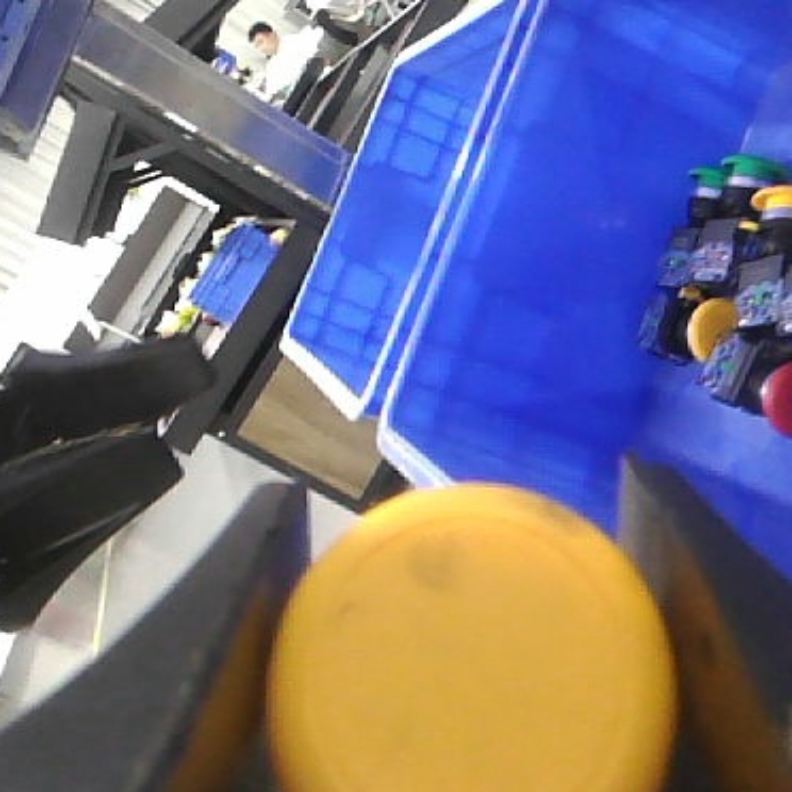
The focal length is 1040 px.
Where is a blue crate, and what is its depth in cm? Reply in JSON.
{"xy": [363, 288], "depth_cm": 110.9}
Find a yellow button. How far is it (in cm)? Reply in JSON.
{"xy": [473, 650], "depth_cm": 9.1}
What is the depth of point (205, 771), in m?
0.072
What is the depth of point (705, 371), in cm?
57.5
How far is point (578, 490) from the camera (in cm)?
65.7
